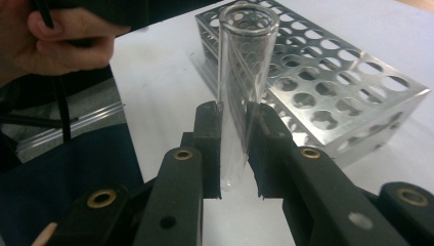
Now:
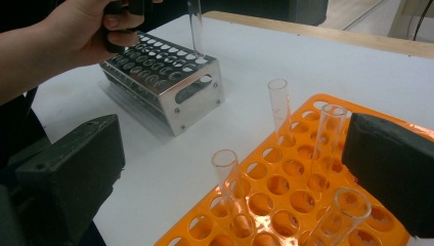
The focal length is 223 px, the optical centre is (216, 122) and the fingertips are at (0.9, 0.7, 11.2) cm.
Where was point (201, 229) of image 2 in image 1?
out of view
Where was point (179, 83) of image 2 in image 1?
[358, 127]
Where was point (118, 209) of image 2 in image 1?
out of view
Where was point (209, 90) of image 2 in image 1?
[382, 133]
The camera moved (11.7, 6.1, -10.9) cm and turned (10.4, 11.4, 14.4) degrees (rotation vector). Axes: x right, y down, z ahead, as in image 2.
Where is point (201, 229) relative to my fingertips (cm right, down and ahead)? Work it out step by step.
Match in image 1: out of view, so can't triangulate
Depth by eye: about 17.7 cm
Right of the camera = (x - centre x) * depth / focal length = (201 - 216) * 17.7 / 223 = -1.2 cm
Down from the camera = (y - centre y) * depth / focal length = (229 - 122) * 17.7 / 223 = 8.5 cm
From the fingertips = (right, down, depth) - fingertips = (-1.2, 8.5, 17.7) - (0.9, 0.7, 11.2) = (-2.1, 7.8, 6.5) cm
Between the fingers? no
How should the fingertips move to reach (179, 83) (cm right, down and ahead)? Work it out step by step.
Match in image 1: (358, 127)
Lens distortion: small
Without the rotation = (358, 127) rotated by (-10.4, -11.4, -14.4) degrees = (305, 138)
Disparity in x = 305 - 179 = 126 px
Pixels from centre = 305 - 216 = 89 px
Depth = (focal length * move right - pixels from centre * move ahead) / disparity = (223 * 11.7 - 89 * (-10.9)) / 126 = (2609.1 - (-970.1)) / 126 = 3579.2 / 126 = 28.4 cm
Right of the camera = (x - centre x) * depth / focal length = (179 - 216) * 28.4 / 223 = -4.7 cm
Down from the camera = (y - centre y) * depth / focal length = (83 - 122) * 28.4 / 223 = -5.0 cm
From the fingertips = (right, down, depth) - fingertips = (-4.7, -5.0, 28.4) - (0.9, 0.7, 11.2) = (-5.6, -5.7, 17.2) cm
Between the fingers? no
